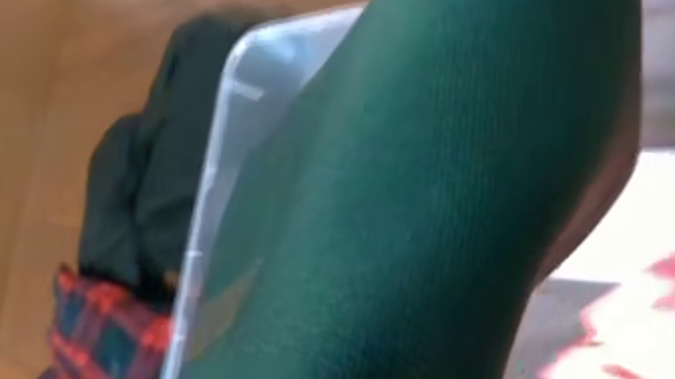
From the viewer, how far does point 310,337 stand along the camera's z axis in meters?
0.08

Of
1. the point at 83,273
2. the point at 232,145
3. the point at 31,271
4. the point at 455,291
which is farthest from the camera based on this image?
the point at 31,271

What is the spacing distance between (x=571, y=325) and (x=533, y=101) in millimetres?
301

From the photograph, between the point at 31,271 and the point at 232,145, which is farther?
the point at 31,271

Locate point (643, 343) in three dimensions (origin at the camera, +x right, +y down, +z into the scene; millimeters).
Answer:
(137, 70, 296)

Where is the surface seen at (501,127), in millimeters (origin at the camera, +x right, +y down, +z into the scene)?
(20, -7, 81)

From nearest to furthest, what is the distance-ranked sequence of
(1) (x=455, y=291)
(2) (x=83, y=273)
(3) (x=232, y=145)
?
1. (1) (x=455, y=291)
2. (3) (x=232, y=145)
3. (2) (x=83, y=273)

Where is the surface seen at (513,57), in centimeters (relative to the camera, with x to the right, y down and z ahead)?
(2.1, -1.6, 8.2)

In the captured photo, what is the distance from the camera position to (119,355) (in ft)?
1.87

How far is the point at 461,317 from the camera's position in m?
0.08

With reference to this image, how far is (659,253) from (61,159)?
0.74 metres

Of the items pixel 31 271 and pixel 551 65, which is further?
pixel 31 271

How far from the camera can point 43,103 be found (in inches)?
36.27

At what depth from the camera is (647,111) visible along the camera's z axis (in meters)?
0.35

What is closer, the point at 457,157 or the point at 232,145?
the point at 457,157

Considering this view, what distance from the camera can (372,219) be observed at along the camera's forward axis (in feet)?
0.27

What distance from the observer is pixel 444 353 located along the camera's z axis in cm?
7.8

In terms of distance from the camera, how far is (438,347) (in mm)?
77

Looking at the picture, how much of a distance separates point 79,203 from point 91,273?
173 mm

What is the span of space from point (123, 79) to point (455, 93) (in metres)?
0.76

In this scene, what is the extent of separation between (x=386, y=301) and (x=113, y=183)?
613 millimetres

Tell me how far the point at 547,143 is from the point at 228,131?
1.093 ft

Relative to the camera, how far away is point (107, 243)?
0.63 meters
